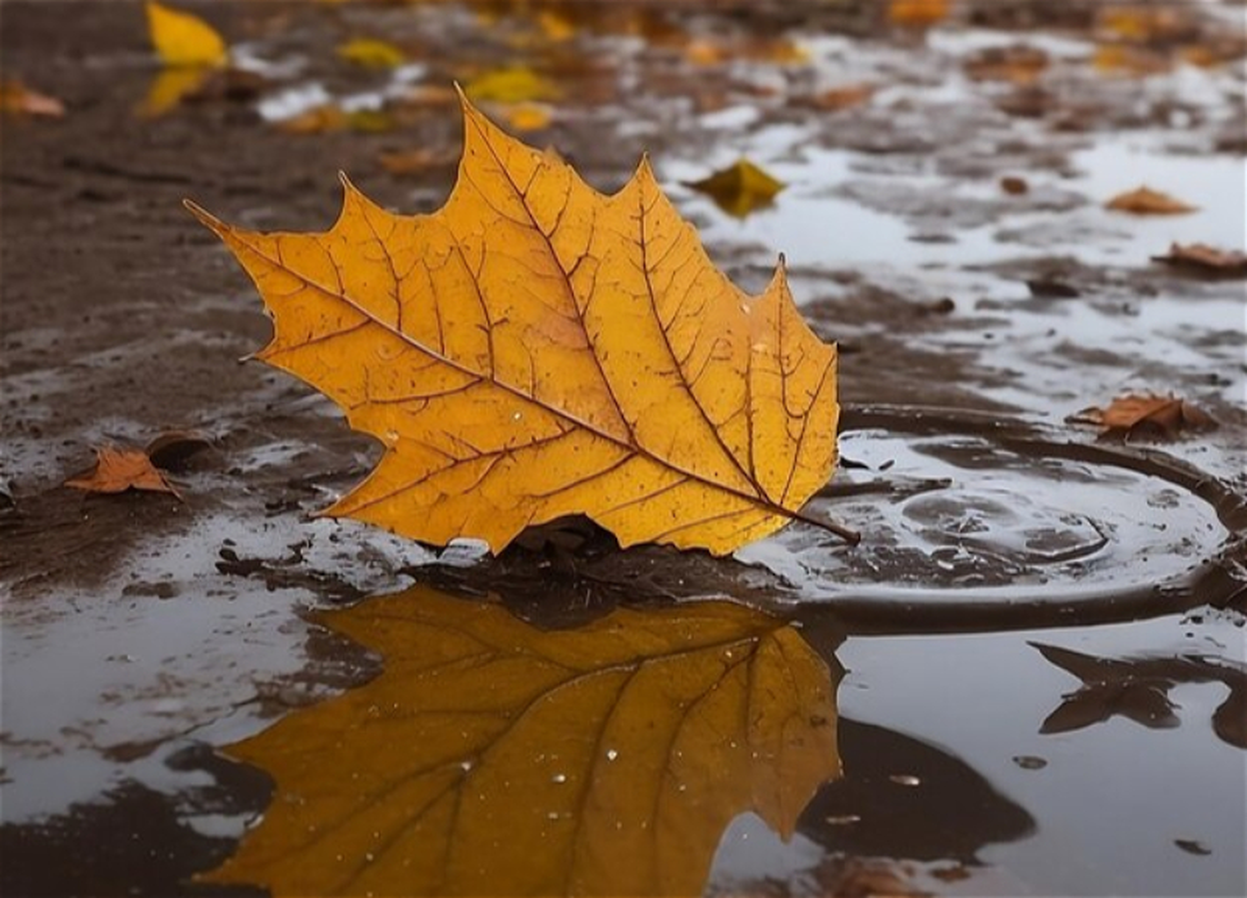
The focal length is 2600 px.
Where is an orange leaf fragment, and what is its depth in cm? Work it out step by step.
Location: (1146, 417)
Edges: (1070, 418), (1215, 420)
Apparent size = √((1215 - 1070)² + (420 - 418)²) = 145 px
Real size ≈ 4.5 cm
Distance from the camera = focal length × real size / apparent size = 2600 × 4.5 / 145 = 80.7 cm
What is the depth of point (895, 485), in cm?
74.9
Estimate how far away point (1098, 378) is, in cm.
87.4
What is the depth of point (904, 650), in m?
0.656
